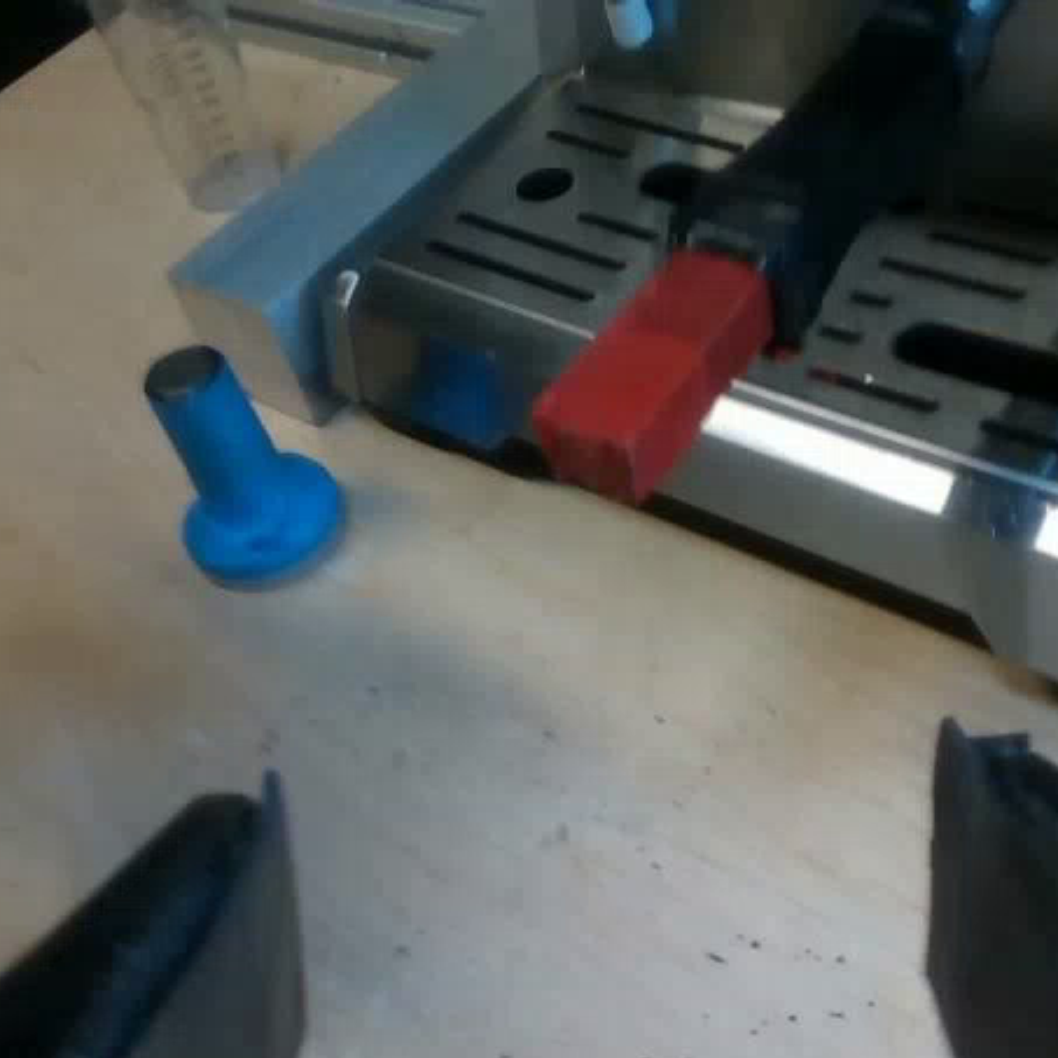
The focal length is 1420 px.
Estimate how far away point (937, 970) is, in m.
0.116
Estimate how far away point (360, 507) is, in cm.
45.0
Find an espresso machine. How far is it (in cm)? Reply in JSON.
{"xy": [1014, 398], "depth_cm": 34.8}
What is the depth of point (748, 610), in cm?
39.1
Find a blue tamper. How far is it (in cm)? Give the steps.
Location: (267, 512)
Endpoints: (145, 387), (304, 564)
Size in pixels = √((304 - 145)² + (564 - 387)²) = 238 px
Actual size ≈ 7.0 cm
Distance = focal length × actual size / size in pixels = 1420 × 7.0 / 238 = 41.8 cm
